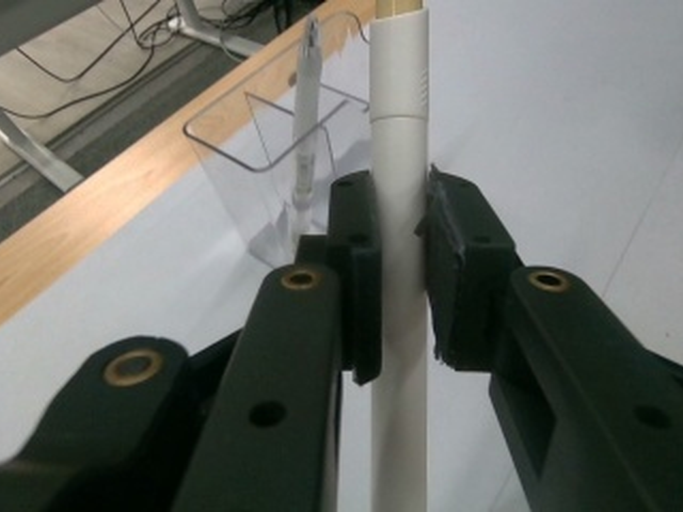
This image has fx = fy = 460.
Q1. Next, the distance between the white pen seen at 400,137 and the spot at 664,58. [centimeters] Tell me briefly.
A1. About 39.4 centimeters, straight-line.

Q2. Which is farther from the spot the photo was taken from, the spot at 664,58 or the white pen seen at 400,137? Answer in a sentence.
A2. I'd go with the spot at 664,58.

Q3. What's the length of the vector from the spot at 613,374 to the spot at 427,265 (centimeters)? Tell me briefly.
A3. Straight line: 5.2 centimeters.

Q4. What distance is there between the spot at 1,186 and the spot at 302,90 (centimeters)? Tell me briefly.
A4. Close to 155.5 centimeters.

Q5. The spot at 302,90: how much farther than the spot at 427,265 (centimeters)? Tell me briefly.
A5. 10.1 centimeters.

